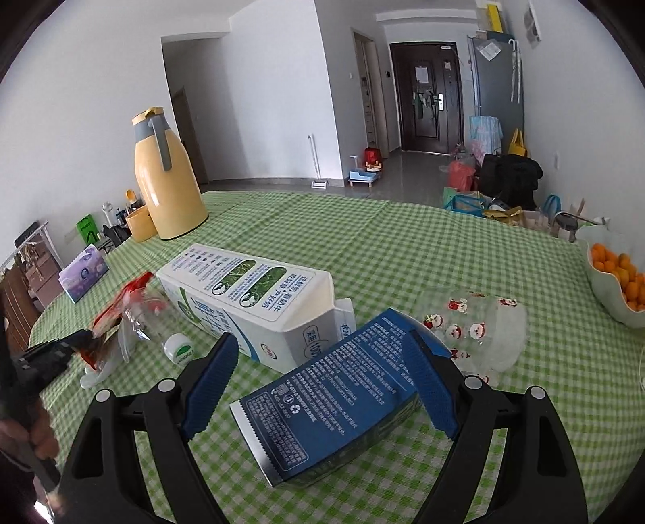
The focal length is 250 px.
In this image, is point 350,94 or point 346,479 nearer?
point 346,479

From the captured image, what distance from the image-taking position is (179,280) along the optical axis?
0.23 metres

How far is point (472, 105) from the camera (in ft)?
9.42

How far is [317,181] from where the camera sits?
2.86m

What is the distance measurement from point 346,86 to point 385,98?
4.405 ft

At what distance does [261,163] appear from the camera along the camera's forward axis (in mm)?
3193

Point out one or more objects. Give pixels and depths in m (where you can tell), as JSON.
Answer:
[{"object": "clear Santa-print wrapper", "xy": [474, 327]}, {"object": "blue snack bag", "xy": [335, 404], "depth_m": 0.121}, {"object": "white milk carton", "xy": [249, 297], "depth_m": 0.188}, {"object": "white bottle cap", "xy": [180, 347], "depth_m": 0.217}]

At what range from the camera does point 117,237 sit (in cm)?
125.1

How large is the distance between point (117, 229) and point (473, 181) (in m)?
2.83

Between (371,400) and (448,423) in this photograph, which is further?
(371,400)

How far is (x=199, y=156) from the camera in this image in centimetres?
373.6

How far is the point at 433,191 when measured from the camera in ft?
7.68

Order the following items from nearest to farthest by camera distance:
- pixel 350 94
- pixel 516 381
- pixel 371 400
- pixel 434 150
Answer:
pixel 371 400, pixel 516 381, pixel 350 94, pixel 434 150

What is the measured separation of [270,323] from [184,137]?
190.31 inches

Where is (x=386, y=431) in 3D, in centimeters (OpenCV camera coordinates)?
(4.4, 11.1, 13.5)

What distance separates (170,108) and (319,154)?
6.078 feet

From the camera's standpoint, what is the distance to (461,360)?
5.81 inches

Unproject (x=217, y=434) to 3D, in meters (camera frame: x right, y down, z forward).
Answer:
(-0.087, 0.140, 0.159)
